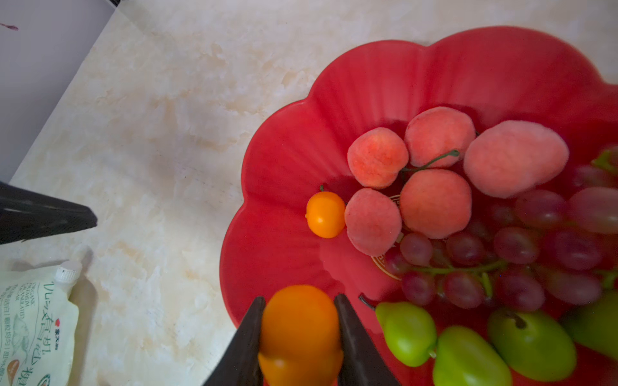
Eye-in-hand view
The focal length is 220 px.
Say the depth of the spot at pixel <243, 55>.

Roughly 11.1 inches from the viewpoint.

Say the depth of the spot at pixel <325, 57>.

Roughly 9.3 inches from the viewpoint.

Say the depth of the spot at pixel <266, 338>.

Roughly 2.8 inches from the viewpoint.

Say the depth of the spot at pixel <403, 81>.

Roughly 6.3 inches from the viewpoint.

Say the depth of the spot at pixel <98, 275>.

Roughly 10.1 inches from the viewpoint.

Say the depth of the spot at pixel <250, 288>.

Roughly 5.9 inches from the viewpoint.

